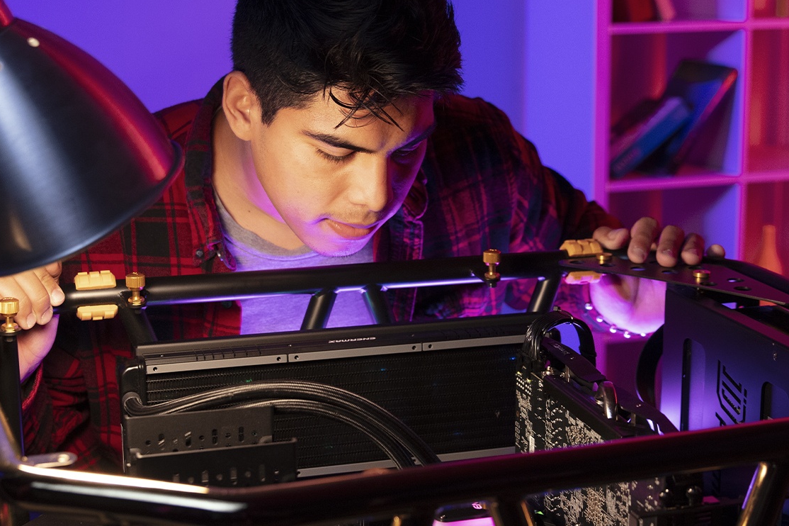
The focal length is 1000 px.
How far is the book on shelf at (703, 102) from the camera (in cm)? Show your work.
Opposite edges: (717, 63), (648, 169)
Physical span ≈ 27.4 cm
Apparent span = √((717 − 648)² + (169 − 63)²) = 126 px
Depth = focal length × physical span / apparent span = 1000 × 27.4 / 126 = 217.5 cm
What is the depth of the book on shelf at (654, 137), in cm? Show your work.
Opposite edges: (609, 172), (686, 104)
Physical span ≈ 22.2 cm
Apparent span = √((686 − 609)² + (172 − 104)²) = 103 px
Depth = focal length × physical span / apparent span = 1000 × 22.2 / 103 = 215.5 cm
